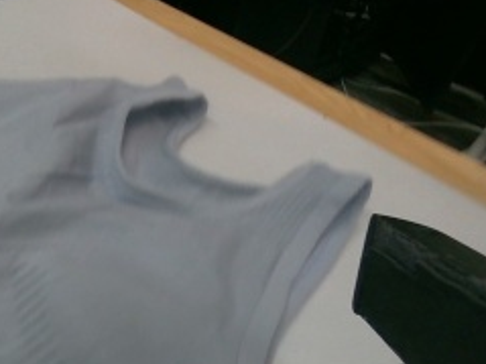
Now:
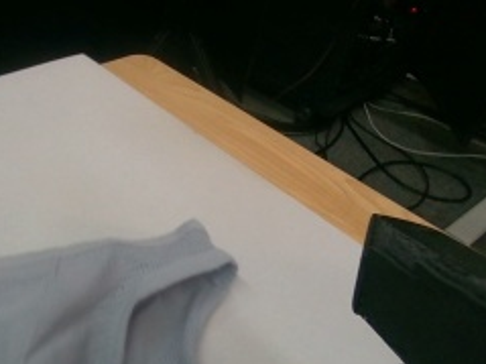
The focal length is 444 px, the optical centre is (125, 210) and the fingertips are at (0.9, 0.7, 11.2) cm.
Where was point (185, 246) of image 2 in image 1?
[166, 87]
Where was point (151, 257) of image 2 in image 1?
[141, 89]
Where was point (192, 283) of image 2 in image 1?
[171, 115]
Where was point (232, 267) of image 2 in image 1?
[203, 103]
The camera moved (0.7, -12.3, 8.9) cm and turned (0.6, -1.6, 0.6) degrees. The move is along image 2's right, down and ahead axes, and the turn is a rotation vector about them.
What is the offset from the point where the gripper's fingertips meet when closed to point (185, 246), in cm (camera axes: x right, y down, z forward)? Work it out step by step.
Match in image 1: (166, 87)
Lens distortion: small
Corrected for the turn = (166, 87) rotated by (-0.6, 1.6, -0.6) degrees = (177, 91)
Shift in y = 91 − 246 = -155 px
Pixels from centre = 91 − 210 = -119 px
Depth = (focal length × move down − pixels from centre × move ahead) ÷ shift = (444 × (-12.3) − (-119) × 8.9) ÷ (-155) = (-5461.2 − (-1059.1)) ÷ (-155) = -4402.1 ÷ (-155) = 28.4 cm
Right of the camera = (x − centre x) × depth ÷ focal length = (185 − 125) × 28.4 ÷ 444 = 3.8 cm
Down from the camera = (y − centre y) × depth ÷ focal length = (246 − 210) × 28.4 ÷ 444 = 2.3 cm
Offset = (right, down, depth) − fingertips = (3.8, 2.3, 28.4) − (0.9, 0.7, 11.2) = (2.9, 1.6, 17.2) cm
Is that point where the fingertips would close? no
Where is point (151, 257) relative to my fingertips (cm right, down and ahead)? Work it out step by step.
Match in image 1: (141, 89)
Lens distortion: small
Corrected for the turn = (141, 89) rotated by (-0.6, 1.6, -0.6) degrees = (152, 94)
Shift in y = 94 − 257 = -163 px
Pixels from centre = 94 − 210 = -116 px
Depth = (focal length × move down − pixels from centre × move ahead) ÷ shift = (444 × (-12.3) − (-116) × 8.9) ÷ (-163) = (-5461.2 − (-1032.4)) ÷ (-163) = -4428.8 ÷ (-163) = 27.2 cm
Right of the camera = (x − centre x) × depth ÷ focal length = (151 − 125) × 27.2 ÷ 444 = 1.6 cm
Down from the camera = (y − centre y) × depth ÷ focal length = (257 − 210) × 27.2 ÷ 444 = 2.9 cm
Offset = (right, down, depth) − fingertips = (1.6, 2.9, 27.2) − (0.9, 0.7, 11.2) = (0.7, 2.2, 16.0) cm
Is that point where the fingertips would close? no
